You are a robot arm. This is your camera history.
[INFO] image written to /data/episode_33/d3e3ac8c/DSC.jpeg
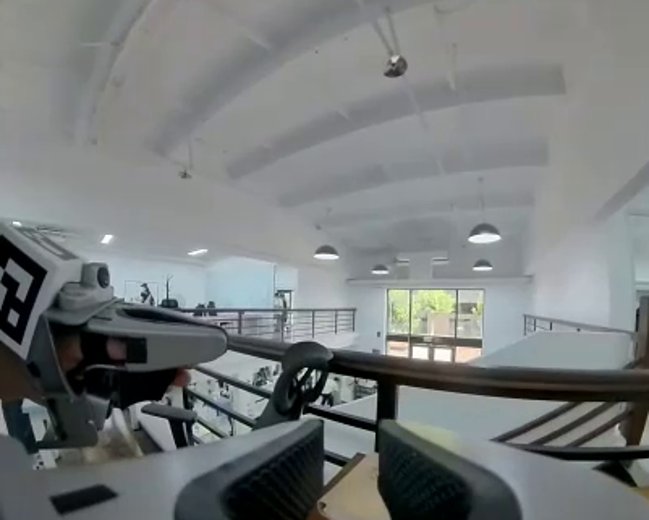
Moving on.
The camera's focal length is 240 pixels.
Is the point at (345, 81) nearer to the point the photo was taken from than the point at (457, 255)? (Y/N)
Y
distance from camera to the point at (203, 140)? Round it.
352 centimetres
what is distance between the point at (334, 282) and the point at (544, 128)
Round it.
512 centimetres
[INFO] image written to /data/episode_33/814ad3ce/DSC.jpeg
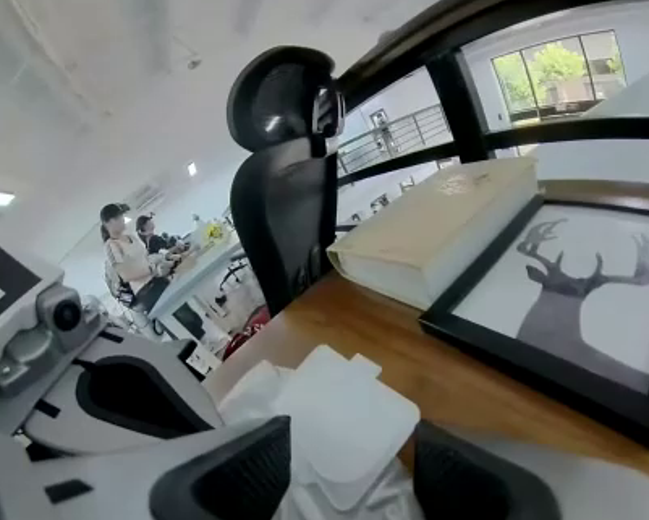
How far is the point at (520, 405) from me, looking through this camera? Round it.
8 centimetres
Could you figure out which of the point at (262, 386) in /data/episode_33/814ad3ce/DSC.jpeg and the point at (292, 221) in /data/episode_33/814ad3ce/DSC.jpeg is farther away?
The point at (292, 221) in /data/episode_33/814ad3ce/DSC.jpeg
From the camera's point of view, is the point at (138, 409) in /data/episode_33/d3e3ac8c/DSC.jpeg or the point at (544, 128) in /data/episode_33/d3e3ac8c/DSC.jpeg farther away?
The point at (544, 128) in /data/episode_33/d3e3ac8c/DSC.jpeg
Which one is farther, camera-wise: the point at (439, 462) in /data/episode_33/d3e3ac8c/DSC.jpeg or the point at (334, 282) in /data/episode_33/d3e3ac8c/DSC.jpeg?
The point at (334, 282) in /data/episode_33/d3e3ac8c/DSC.jpeg
